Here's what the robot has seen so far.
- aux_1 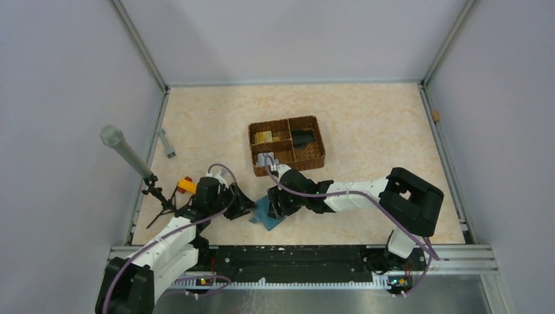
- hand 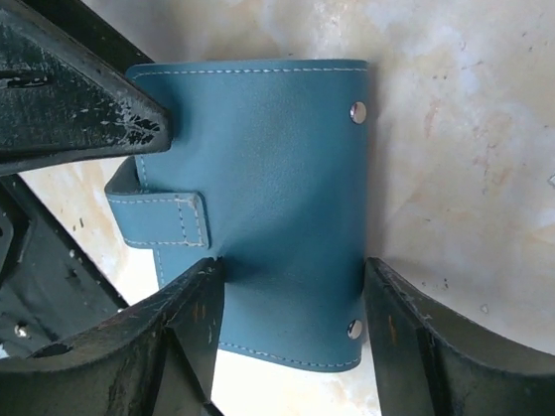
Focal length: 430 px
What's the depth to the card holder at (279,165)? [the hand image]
The image puts the card holder at (279,165) at a depth of 13 centimetres.

